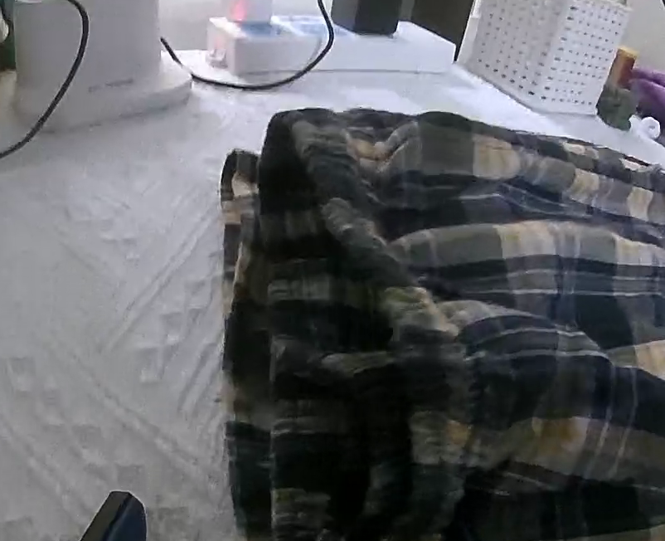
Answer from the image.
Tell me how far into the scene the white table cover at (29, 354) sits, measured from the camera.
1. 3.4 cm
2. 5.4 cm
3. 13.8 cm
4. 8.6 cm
3.
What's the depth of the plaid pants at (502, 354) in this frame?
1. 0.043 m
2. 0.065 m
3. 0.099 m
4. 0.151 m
3.
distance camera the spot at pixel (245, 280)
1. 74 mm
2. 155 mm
2.
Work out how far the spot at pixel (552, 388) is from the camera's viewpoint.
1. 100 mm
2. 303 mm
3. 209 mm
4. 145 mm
1.
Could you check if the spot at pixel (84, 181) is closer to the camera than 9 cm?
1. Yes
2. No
2.
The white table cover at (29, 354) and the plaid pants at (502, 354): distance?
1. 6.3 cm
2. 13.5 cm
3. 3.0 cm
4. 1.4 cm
2.
